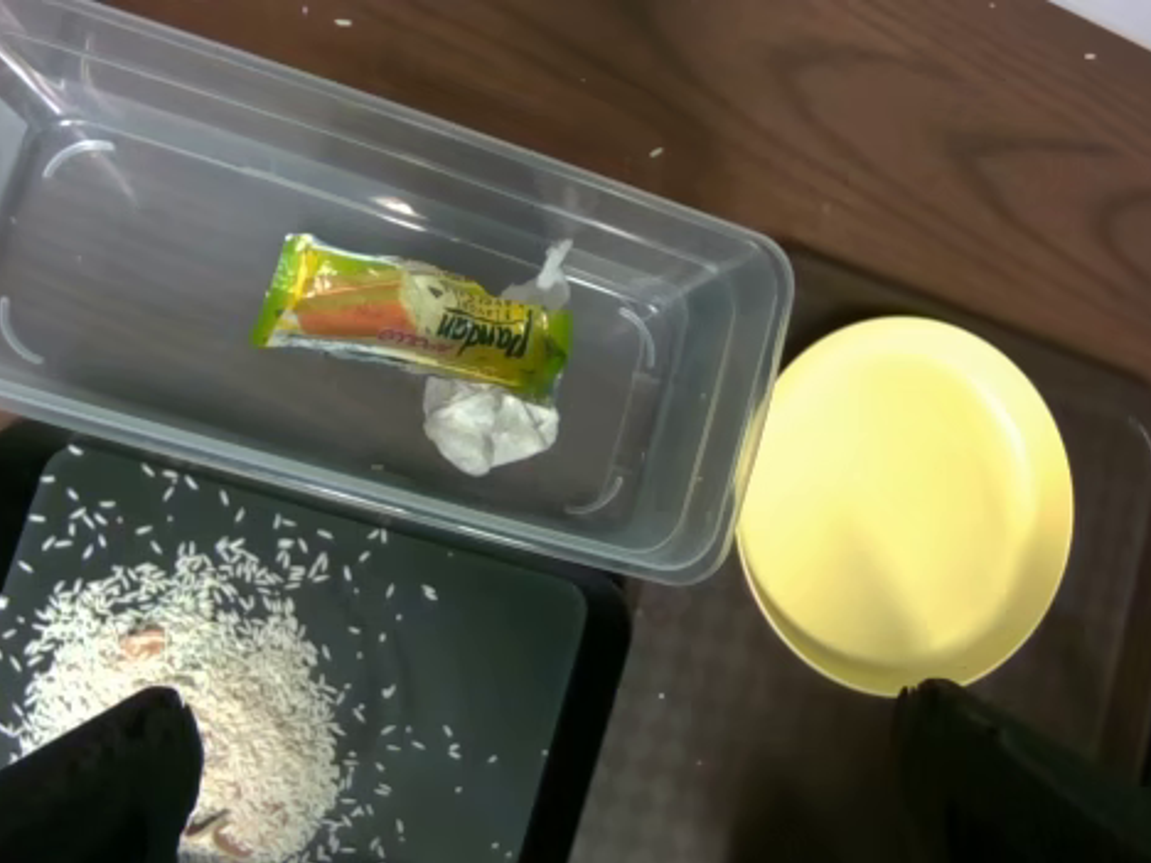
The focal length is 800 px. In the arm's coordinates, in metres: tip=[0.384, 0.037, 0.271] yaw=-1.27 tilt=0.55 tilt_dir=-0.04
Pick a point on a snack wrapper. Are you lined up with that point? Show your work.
Snack wrapper: at (377, 308)
Spot straight below the gripper: (414, 554)
Gap right in the picture ≈ -0.019 m
Gap up in the picture ≈ 0.107 m
Picture right, in the arm's axes = (cos(yaw), sin(yaw)) = (cos(-1.27), sin(-1.27)) = (0.296, -0.955)
Picture up, in the arm's axes = (-sin(yaw), cos(yaw)) = (0.955, 0.296)
Move = gap right × picture right + gap up × picture up = -0.019 × (0.296, -0.955) + 0.107 × (0.955, 0.296) = (0.097, 0.050) m
Goal = tip + move = (0.384, 0.037) + (0.097, 0.050) = (0.481, 0.087) m
Length of the move = √(0.097² + 0.050²) = 0.109 m
Lined up (within 0.02 m)? 0.109 ≥ 0.02, so no
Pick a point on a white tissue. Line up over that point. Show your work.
White tissue: at (488, 429)
Spot straight below the gripper: (414, 554)
Gap right in the picture ≈ 0.028 m
Gap up in the picture ≈ 0.056 m
Picture right, in the arm's axes = (cos(yaw), sin(yaw)) = (cos(-1.27), sin(-1.27)) = (0.296, -0.955)
Picture up, in the arm's axes = (-sin(yaw), cos(yaw)) = (0.955, 0.296)
Move = gap right × picture right + gap up × picture up = 0.028 × (0.296, -0.955) + 0.056 × (0.955, 0.296) = (0.062, -0.010) m
Goal = tip + move = (0.384, 0.037) + (0.062, -0.010) = (0.446, 0.027) m
Length of the move = √(0.062² + (-0.010)²) = 0.063 m
Lined up already (within 0.02 m)? 0.063 ≥ 0.02, so no
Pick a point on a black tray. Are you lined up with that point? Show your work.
Black tray: at (498, 660)
Spot straight below the gripper: (414, 554)
Gap right in the picture ≈ 0.039 m
Gap up in the picture ≈ -0.050 m
Picture right, in the arm's axes = (cos(yaw), sin(yaw)) = (cos(-1.27), sin(-1.27)) = (0.296, -0.955)
Picture up, in the arm's axes = (-sin(yaw), cos(yaw)) = (0.955, 0.296)
Move = gap right × picture right + gap up × picture up = 0.039 × (0.296, -0.955) + (-0.050) × (0.955, 0.296) = (-0.036, -0.052) m
Goal = tip + move = (0.384, 0.037) + (-0.036, -0.052) = (0.348, -0.015) m
Length of the move = √((-0.036)² + (-0.052)²) = 0.063 m
Lined up (within 0.02 m)? 0.063 ≥ 0.02, so no
